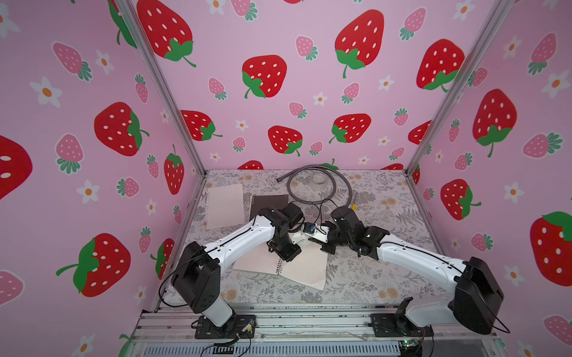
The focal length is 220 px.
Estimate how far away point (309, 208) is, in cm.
108.2
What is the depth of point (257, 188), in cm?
116.5
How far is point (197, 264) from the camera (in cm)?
48.4
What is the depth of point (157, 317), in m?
0.793
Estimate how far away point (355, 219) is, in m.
0.632
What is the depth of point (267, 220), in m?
0.581
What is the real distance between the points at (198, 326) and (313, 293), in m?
0.417
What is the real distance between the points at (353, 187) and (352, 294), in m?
0.546
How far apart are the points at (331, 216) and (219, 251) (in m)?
0.334
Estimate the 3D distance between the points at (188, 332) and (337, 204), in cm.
80.0
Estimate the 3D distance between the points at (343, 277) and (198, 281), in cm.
60.2
